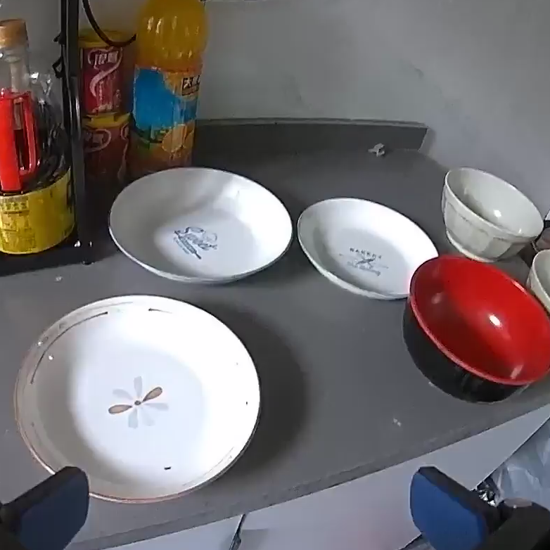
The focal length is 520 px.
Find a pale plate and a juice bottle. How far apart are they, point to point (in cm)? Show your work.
Pale plate: pixel (141, 394), depth ≈ 43.5 cm
Juice bottle: pixel (172, 19), depth ≈ 47.3 cm
Gap across the image ≈ 39.1 cm
Depth gap = 47.3 − 43.5 = 3.8 cm
Total distance = √(gap across the image² + depth gap²) = √(39.1² + 3.8²) = 39.3 cm
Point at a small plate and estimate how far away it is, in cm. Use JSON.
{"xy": [363, 245], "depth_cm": 61.4}
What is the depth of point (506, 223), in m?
0.67
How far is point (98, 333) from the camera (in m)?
0.45
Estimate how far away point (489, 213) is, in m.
0.69
